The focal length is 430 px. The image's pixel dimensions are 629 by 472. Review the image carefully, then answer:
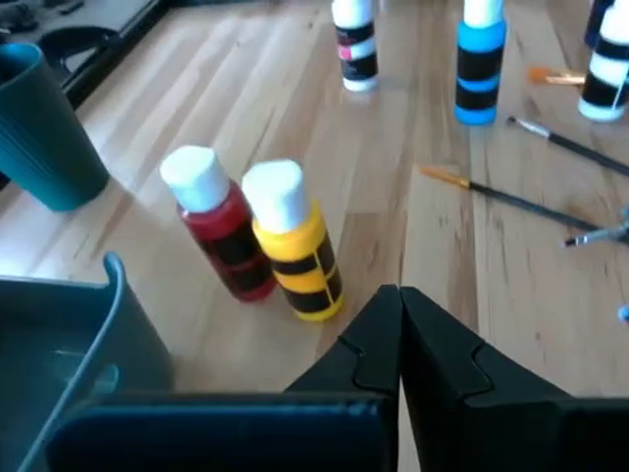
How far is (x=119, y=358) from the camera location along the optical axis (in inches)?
7.44

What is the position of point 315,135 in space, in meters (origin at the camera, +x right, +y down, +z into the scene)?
(0.001, -0.087, 0.371)

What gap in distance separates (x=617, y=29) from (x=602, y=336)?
20.7cm

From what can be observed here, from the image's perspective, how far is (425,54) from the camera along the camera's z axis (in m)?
0.424

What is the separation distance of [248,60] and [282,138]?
163mm

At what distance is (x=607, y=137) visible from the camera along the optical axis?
29.6 cm

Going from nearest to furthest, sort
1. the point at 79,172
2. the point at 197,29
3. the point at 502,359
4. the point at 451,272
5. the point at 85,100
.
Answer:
the point at 502,359
the point at 451,272
the point at 79,172
the point at 85,100
the point at 197,29

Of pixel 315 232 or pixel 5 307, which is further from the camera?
pixel 5 307

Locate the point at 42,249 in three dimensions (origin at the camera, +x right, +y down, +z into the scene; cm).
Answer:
(-20.6, 1.1, 34.5)

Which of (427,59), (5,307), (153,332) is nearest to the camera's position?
(153,332)

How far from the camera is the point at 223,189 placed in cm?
21.5

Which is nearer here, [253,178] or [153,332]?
[253,178]

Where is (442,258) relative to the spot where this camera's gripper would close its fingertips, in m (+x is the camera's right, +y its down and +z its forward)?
(0.059, -0.006, 0.152)

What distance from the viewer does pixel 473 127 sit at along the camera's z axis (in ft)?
1.099

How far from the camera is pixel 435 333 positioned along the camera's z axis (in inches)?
2.98

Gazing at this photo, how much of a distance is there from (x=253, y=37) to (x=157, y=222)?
11.89 inches

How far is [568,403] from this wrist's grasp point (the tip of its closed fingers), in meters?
0.075

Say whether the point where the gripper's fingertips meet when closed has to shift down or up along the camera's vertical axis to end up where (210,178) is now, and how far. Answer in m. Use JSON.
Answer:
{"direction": "up", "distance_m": 0.047}

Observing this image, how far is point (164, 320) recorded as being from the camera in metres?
0.276

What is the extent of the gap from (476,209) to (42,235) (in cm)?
33.3

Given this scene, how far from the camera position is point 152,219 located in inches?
13.47

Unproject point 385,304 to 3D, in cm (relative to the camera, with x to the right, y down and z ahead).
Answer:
(1.6, 1.5, 9.1)

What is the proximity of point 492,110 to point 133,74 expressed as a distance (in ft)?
1.350

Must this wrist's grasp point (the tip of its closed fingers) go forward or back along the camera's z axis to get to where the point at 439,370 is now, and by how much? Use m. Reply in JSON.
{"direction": "back", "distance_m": 0.043}

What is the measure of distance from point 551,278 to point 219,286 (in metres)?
0.206

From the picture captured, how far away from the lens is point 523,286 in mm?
235

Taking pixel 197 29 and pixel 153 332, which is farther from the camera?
pixel 197 29
